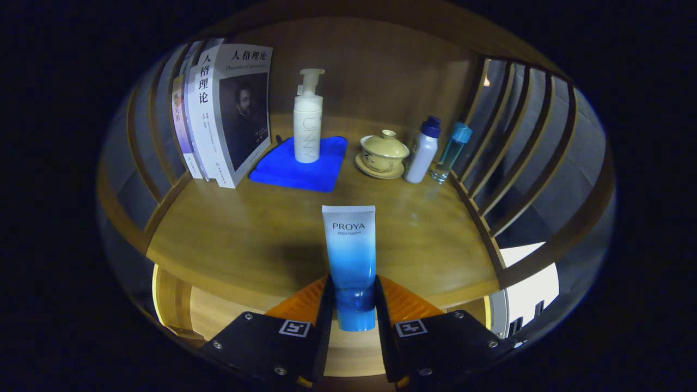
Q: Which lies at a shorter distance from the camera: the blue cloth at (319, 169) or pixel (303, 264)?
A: Pixel (303, 264)
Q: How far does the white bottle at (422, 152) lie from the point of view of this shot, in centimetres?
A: 25.3 cm
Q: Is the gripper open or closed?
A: Closed around a tube
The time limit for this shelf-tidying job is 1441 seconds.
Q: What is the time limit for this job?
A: The time limit is 1441 seconds.
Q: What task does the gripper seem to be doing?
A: It seems to be picking up or placing a blue and white PROYA tube on a wooden shelf.
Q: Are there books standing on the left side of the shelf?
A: Yes, several books are standing upright on the left.
